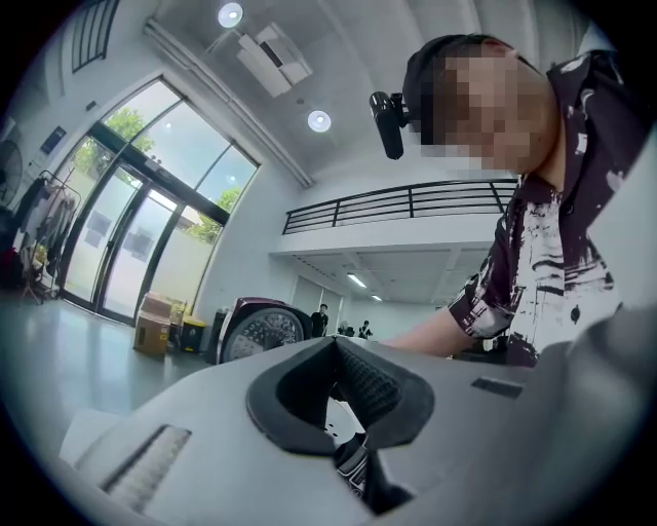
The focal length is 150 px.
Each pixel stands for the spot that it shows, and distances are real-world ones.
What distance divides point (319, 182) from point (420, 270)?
3.68 meters

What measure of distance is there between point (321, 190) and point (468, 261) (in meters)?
3.98

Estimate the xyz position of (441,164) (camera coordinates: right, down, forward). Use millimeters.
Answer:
(2336, -2025, 2515)

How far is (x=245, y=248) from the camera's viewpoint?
3232 mm

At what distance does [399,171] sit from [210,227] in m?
4.27

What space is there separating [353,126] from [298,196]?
2.64 metres

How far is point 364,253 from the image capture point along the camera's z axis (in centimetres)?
333.5

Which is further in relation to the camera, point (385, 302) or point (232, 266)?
point (385, 302)

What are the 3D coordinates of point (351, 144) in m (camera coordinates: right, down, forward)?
(0.643, -3.557, 4.023)

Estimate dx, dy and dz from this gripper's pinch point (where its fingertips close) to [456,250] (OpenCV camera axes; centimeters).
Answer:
(200.9, -23.2, 196.9)

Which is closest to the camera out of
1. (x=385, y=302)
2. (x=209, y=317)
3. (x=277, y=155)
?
(x=209, y=317)

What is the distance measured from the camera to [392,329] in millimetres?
5935

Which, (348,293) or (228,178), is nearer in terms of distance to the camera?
(228,178)

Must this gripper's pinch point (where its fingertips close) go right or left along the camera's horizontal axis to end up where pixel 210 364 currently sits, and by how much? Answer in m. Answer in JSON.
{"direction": "left", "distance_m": 1.876}

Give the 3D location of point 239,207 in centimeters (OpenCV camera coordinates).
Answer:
(-204.2, -122.5, 309.1)

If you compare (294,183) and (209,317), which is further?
(294,183)

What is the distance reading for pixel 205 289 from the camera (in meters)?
2.49

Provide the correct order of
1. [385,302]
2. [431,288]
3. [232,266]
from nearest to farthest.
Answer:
[232,266] → [431,288] → [385,302]

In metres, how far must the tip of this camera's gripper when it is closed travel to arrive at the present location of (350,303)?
7.42

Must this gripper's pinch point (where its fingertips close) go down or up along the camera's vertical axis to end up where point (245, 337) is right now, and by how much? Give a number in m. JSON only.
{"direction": "down", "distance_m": 0.122}

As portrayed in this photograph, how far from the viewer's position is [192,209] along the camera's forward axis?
239.5 centimetres

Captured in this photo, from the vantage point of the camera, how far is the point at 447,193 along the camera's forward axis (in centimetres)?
226.5

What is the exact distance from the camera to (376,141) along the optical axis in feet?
11.62

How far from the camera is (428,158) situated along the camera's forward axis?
106.85 inches

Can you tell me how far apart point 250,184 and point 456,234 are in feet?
13.95

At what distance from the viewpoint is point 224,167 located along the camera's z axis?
2862mm

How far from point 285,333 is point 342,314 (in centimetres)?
669.5
